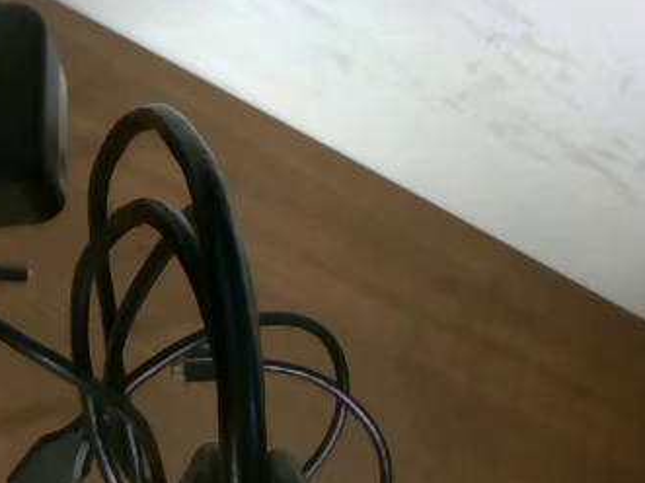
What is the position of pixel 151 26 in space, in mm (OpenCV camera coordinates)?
(-147, -183, 525)

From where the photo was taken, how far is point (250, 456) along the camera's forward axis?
7.6 centimetres

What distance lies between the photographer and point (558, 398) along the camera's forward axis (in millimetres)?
576

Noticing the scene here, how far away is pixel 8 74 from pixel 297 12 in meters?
0.380

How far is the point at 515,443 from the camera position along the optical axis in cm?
54.4

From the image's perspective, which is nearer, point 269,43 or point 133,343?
point 133,343

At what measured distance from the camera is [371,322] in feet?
1.743

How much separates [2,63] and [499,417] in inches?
20.13

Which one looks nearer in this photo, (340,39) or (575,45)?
(575,45)

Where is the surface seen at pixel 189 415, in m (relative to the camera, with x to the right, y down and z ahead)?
(-0.096, 0.125, 0.445)

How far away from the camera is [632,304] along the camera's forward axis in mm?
638

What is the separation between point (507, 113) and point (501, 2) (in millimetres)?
96

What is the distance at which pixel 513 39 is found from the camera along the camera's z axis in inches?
17.02

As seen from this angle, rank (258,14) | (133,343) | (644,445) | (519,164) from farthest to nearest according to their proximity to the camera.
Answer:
(644,445), (519,164), (258,14), (133,343)

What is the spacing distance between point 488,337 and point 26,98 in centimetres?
50.9

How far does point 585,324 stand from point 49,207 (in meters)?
0.580

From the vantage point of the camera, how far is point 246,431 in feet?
0.249

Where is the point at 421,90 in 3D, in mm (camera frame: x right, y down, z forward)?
(74, -115, 494)

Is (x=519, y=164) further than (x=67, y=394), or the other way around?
(x=519, y=164)

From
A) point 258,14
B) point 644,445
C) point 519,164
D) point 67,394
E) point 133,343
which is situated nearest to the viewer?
point 67,394

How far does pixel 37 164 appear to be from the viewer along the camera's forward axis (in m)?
0.117

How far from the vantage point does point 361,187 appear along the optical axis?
0.579 m

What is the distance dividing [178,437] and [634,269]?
0.422 metres
